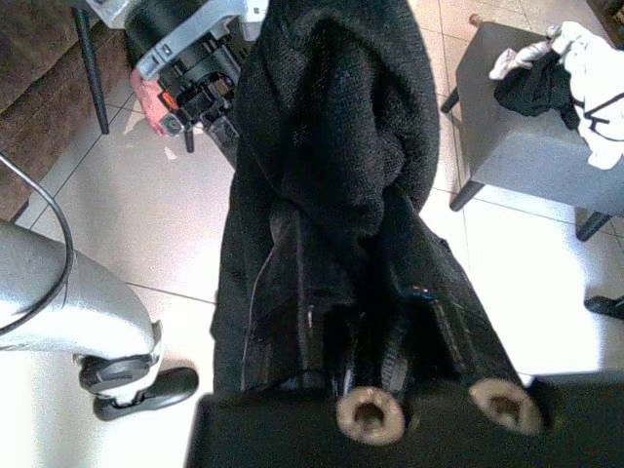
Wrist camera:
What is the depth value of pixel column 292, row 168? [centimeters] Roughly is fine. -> Roughly 8 centimeters
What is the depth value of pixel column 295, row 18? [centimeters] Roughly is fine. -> Roughly 7 centimeters
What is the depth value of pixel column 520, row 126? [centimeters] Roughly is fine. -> Roughly 86 centimeters
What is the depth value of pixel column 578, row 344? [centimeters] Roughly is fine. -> Roughly 94 centimeters
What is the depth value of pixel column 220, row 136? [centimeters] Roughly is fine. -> Roughly 21 centimeters
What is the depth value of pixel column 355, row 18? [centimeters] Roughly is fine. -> Roughly 6 centimeters
